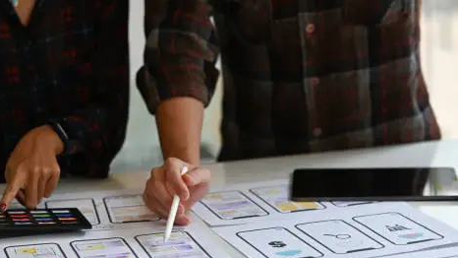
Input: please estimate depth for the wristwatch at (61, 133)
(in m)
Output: 2.05
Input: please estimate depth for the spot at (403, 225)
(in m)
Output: 1.81
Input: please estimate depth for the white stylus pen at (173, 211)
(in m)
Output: 1.83
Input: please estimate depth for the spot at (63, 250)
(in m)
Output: 1.75
